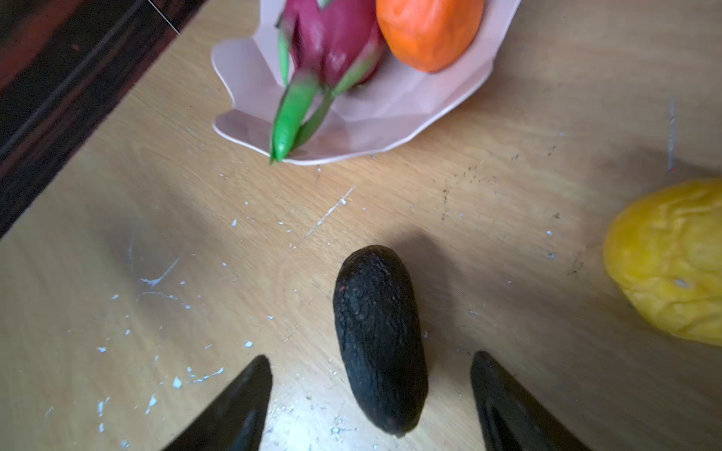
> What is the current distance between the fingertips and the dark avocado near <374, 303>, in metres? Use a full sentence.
The distance from the fingertips to the dark avocado near <374, 303> is 0.042 m.
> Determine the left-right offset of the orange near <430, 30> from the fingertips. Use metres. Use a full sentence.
Lining my fingers up with the orange near <430, 30> takes a sideways move of 0.040 m to the right.
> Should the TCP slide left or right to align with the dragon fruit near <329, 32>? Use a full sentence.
From the hand's current position, the dragon fruit near <329, 32> is to the left.
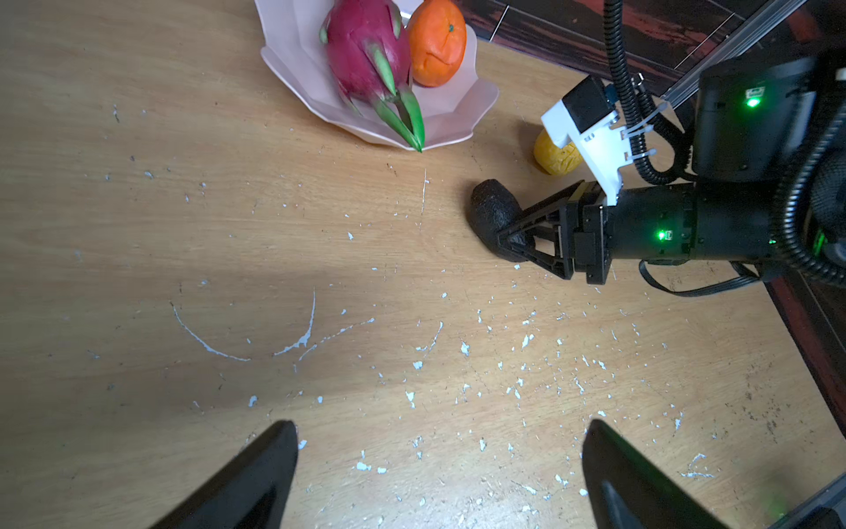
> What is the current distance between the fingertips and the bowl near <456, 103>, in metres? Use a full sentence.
The distance from the fingertips to the bowl near <456, 103> is 0.344 m.
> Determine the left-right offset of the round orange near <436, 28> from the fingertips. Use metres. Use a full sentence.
Lining my fingers up with the round orange near <436, 28> takes a sideways move of 0.007 m to the right.
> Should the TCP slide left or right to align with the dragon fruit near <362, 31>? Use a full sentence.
From the hand's current position, the dragon fruit near <362, 31> is to the left.
